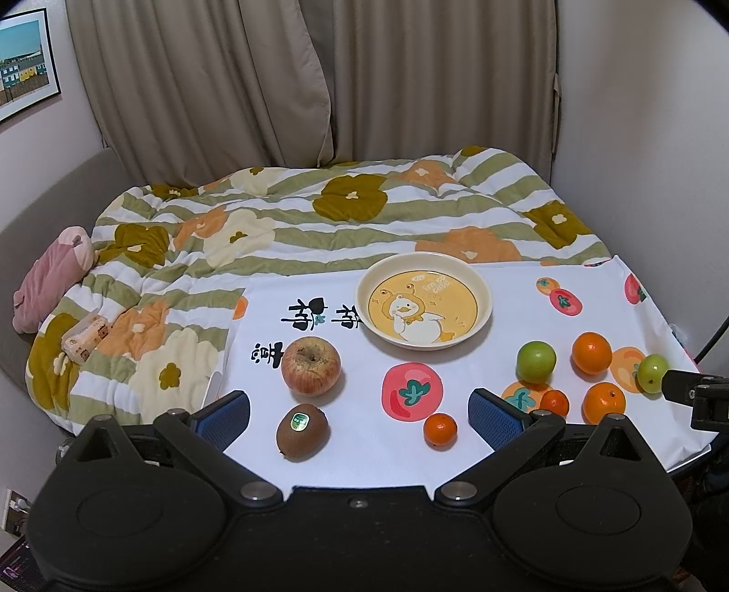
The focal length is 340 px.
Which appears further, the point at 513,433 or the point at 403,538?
the point at 513,433

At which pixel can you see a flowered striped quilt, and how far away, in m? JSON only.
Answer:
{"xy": [318, 227], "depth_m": 1.014}

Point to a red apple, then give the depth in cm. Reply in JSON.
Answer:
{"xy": [311, 371], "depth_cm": 37.1}

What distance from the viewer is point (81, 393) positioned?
61.8 centimetres

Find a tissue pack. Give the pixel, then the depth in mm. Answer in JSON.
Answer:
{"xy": [85, 338], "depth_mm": 685}

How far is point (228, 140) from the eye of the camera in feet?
4.192

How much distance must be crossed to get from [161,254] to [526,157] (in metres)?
1.607

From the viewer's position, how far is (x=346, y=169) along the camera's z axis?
1.247m

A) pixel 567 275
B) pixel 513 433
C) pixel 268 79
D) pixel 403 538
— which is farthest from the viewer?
pixel 268 79

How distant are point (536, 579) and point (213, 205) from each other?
1453 millimetres

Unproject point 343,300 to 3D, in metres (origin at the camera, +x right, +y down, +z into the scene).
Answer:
(-0.022, -0.024, 0.527)

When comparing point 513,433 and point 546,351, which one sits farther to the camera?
point 546,351

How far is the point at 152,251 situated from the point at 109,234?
24.9 cm

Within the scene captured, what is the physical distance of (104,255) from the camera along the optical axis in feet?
3.040

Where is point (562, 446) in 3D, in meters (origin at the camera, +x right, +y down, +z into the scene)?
(0.062, 0.039, 0.083)

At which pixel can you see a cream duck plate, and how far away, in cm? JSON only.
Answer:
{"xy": [423, 273], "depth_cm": 54.2}

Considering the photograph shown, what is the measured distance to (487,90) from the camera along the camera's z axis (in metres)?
1.150

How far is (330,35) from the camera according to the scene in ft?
3.177

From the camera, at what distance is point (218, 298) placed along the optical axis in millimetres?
860

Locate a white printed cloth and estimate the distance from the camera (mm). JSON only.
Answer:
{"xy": [523, 291], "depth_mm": 502}

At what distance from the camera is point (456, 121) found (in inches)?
49.87

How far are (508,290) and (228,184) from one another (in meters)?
1.303

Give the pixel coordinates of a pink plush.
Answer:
[49,278]
